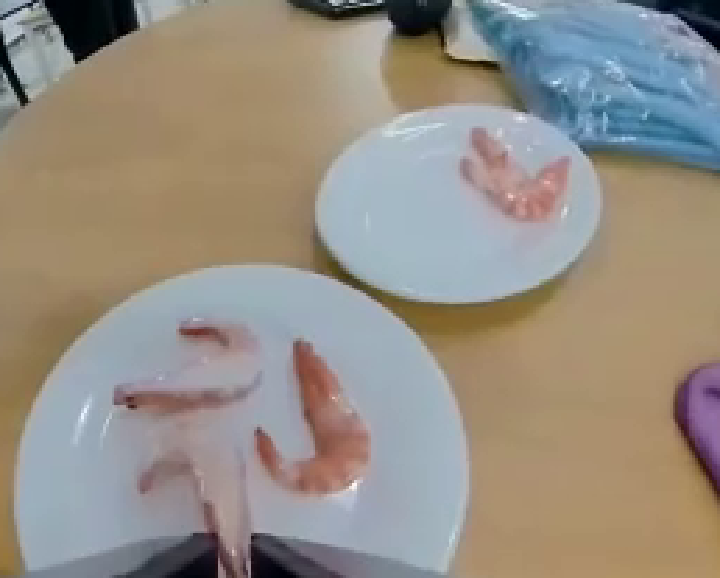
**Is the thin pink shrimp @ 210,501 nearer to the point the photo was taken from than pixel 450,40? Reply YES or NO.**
YES

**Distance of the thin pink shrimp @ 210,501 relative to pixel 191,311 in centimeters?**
Estimated: 7.5 centimetres.

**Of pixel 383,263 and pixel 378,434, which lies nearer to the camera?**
It's pixel 378,434.

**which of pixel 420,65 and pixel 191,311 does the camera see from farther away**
Pixel 420,65, I'd say.

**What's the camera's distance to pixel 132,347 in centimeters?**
Roughly 14.5 centimetres from the viewpoint.

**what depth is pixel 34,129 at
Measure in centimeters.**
I'd say 28.4 centimetres.

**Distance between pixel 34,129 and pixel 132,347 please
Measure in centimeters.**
Approximately 28.5 centimetres.

